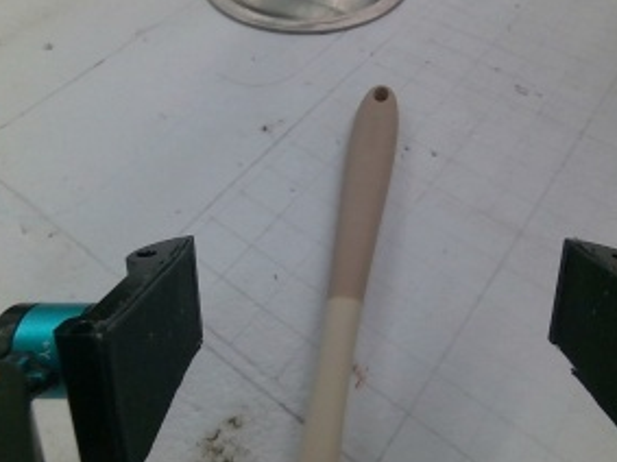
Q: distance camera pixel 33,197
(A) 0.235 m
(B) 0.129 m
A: A
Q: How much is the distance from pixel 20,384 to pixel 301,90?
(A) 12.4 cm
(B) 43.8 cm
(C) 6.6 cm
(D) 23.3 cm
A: D
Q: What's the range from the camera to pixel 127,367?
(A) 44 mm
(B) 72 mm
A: B
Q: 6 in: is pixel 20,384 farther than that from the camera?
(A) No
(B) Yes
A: A
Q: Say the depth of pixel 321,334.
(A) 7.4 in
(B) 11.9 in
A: A
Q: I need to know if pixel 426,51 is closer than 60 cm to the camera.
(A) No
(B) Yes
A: B
